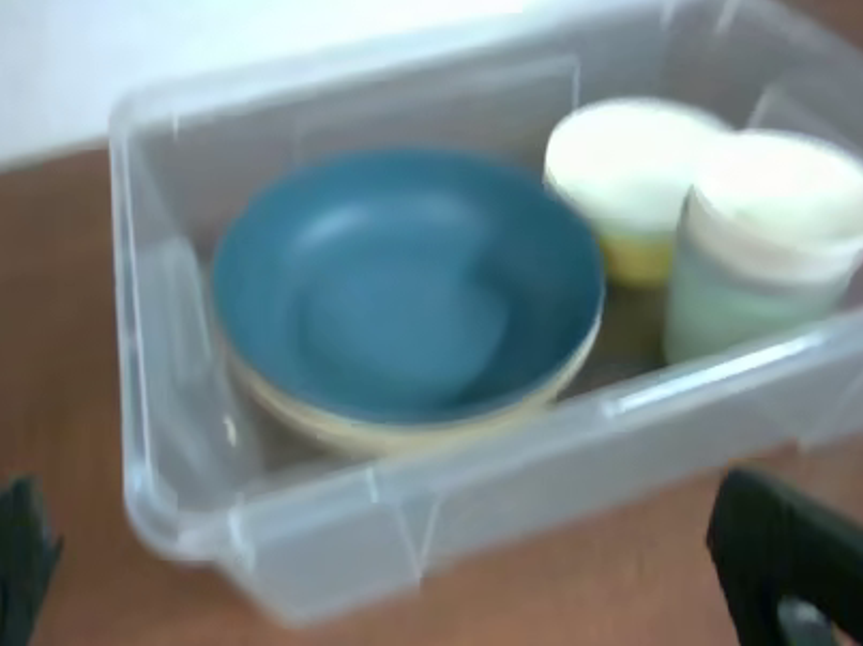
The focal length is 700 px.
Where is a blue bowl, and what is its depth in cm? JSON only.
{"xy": [412, 268], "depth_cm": 42.6}
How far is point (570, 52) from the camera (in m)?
0.45
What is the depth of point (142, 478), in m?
0.21
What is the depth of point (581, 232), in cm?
38.4
